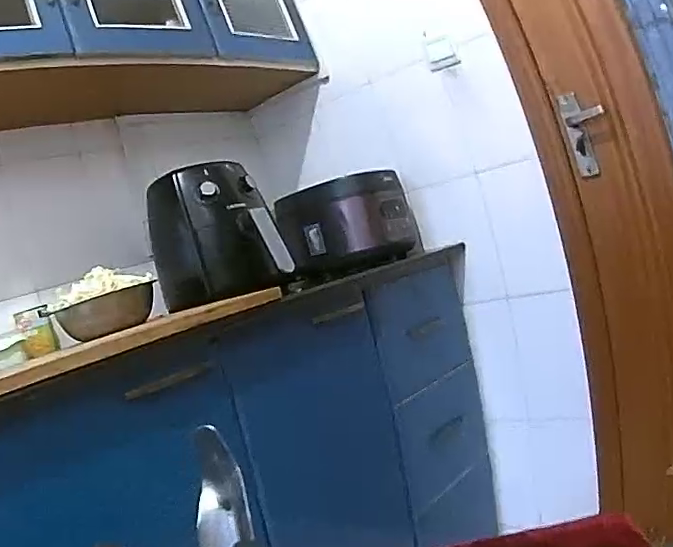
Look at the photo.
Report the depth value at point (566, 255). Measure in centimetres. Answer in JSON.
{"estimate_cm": 132}
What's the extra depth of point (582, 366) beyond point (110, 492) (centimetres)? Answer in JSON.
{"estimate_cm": 64}
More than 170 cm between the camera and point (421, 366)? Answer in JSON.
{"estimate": false}
